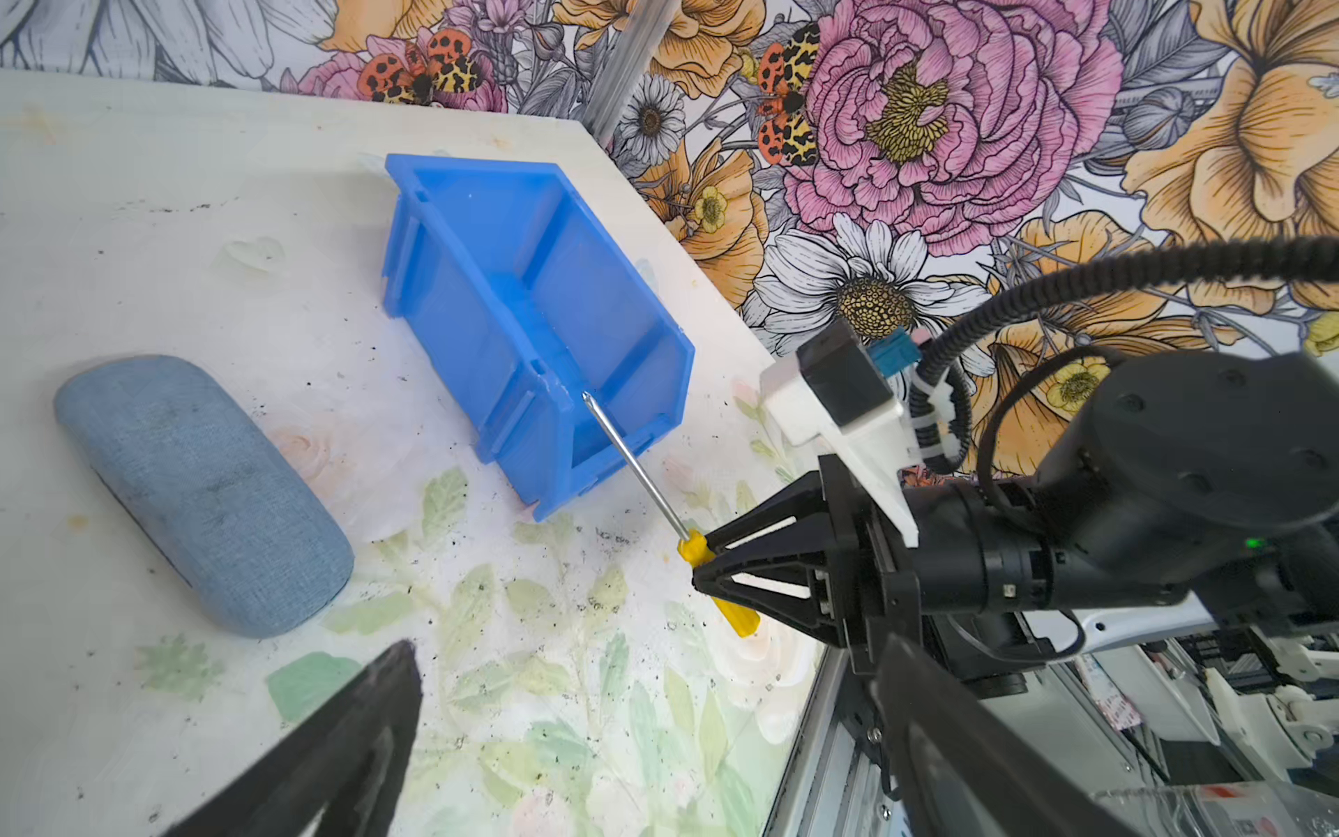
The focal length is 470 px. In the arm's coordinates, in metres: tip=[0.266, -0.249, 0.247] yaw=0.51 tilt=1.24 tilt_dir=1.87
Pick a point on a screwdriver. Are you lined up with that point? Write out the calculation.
Screwdriver: at (741, 617)
Where the gripper would land, going straight down: (415, 781)
Gap right in the image ≈ 0.131 m
Gap up in the image ≈ 0.064 m
Image right, in the arm's axes = (cos(yaw), sin(yaw)) = (cos(0.51), sin(0.51)) = (0.873, 0.488)
Image up, in the arm's axes = (-sin(yaw), cos(yaw)) = (-0.488, 0.873)
Move = gap right × image right + gap up × image up = 0.131 × (0.873, 0.488) + 0.064 × (-0.488, 0.873) = (0.083, 0.120) m
Goal = tip + move = (0.266, -0.249) + (0.083, 0.120) = (0.349, -0.129) m
Distance to move = √(0.083² + 0.120²) = 0.146 m
Lined up (within 0.02 m)? 0.146 ≥ 0.02, so no
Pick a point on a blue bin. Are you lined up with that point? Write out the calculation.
Blue bin: at (532, 312)
Where the gripper would land, going straight down: (415, 781)
Gap right in the image ≈ 0.003 m
Gap up in the image ≈ 0.355 m
Image right, in the arm's axes = (cos(yaw), sin(yaw)) = (cos(0.51), sin(0.51)) = (0.873, 0.488)
Image up, in the arm's axes = (-sin(yaw), cos(yaw)) = (-0.488, 0.873)
Move = gap right × image right + gap up × image up = 0.003 × (0.873, 0.488) + 0.355 × (-0.488, 0.873) = (-0.171, 0.311) m
Goal = tip + move = (0.266, -0.249) + (-0.171, 0.311) = (0.095, 0.062) m
Distance to move = √((-0.171)² + 0.311²) = 0.355 m
Lined up (within 0.02 m)? 0.355 ≥ 0.02, so no
